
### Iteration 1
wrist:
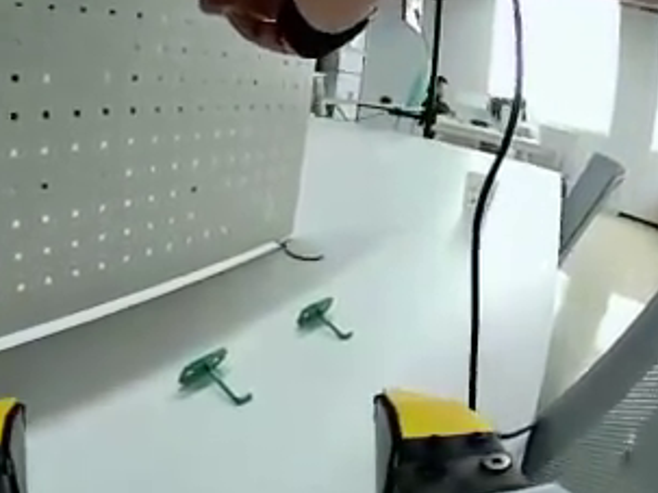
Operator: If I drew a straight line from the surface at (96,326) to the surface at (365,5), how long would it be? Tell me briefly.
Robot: Estimated: 32.3 centimetres.

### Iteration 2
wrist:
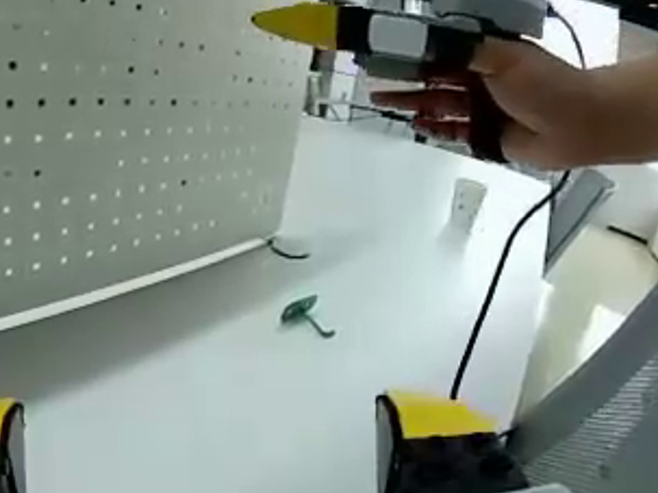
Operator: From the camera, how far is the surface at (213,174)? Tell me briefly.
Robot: Around 45.3 centimetres.
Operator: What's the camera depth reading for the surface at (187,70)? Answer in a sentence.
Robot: Its depth is about 36.8 centimetres.
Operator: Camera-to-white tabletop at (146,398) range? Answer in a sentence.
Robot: It's roughly 28.8 centimetres from the lens.

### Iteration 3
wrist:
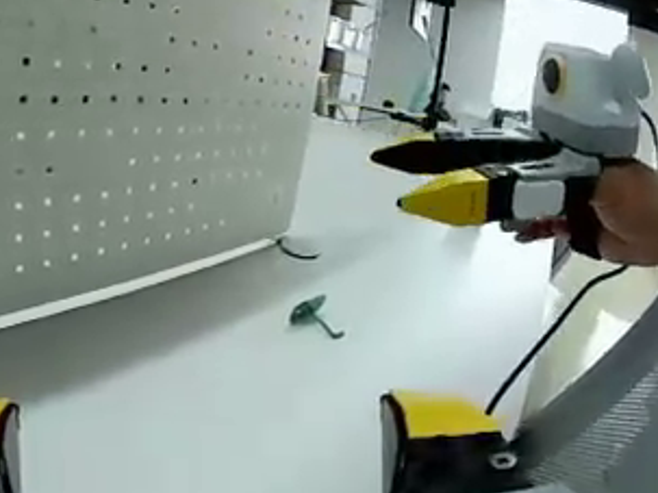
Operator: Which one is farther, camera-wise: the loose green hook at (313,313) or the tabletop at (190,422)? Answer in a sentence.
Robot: The loose green hook lies farther out.
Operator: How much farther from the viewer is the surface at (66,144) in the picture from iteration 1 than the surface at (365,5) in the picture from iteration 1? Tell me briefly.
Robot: Just about 11.2 centimetres.

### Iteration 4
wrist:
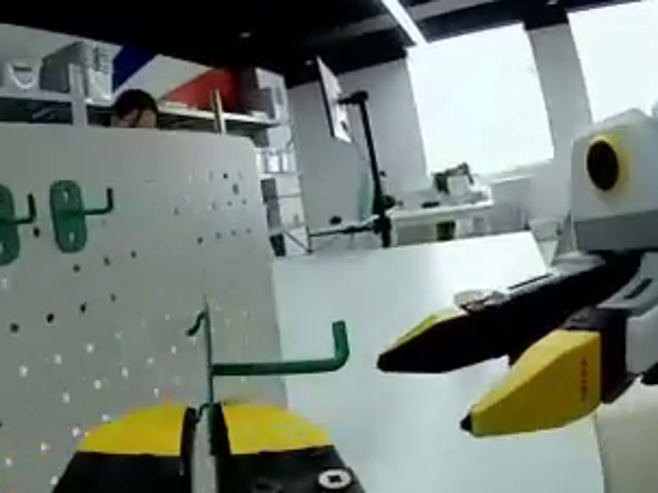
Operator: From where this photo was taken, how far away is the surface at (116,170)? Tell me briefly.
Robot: Estimated at 28.5 centimetres.
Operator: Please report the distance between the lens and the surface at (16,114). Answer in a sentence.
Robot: The camera is 230.6 centimetres from the surface at (16,114).
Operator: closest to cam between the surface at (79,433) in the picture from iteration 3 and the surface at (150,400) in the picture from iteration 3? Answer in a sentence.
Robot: The surface at (79,433) in the picture from iteration 3 is closer.
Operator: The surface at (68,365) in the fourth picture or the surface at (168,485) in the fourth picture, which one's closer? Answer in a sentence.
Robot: The nearer one is the surface at (168,485) in the fourth picture.
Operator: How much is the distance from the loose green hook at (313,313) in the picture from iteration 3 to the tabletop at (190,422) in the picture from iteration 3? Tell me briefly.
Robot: Around 18.8 centimetres, point to point.
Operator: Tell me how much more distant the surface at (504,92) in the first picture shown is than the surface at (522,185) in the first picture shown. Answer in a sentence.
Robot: The surface at (504,92) in the first picture shown sits 351.2 centimetres further back.
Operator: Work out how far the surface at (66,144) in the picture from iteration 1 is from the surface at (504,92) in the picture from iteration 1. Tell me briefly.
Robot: roughly 534.6 centimetres
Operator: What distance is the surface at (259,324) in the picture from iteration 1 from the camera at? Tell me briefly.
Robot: About 41.2 centimetres.
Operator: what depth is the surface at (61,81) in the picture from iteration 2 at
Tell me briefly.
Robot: Depth: 26.5 centimetres.
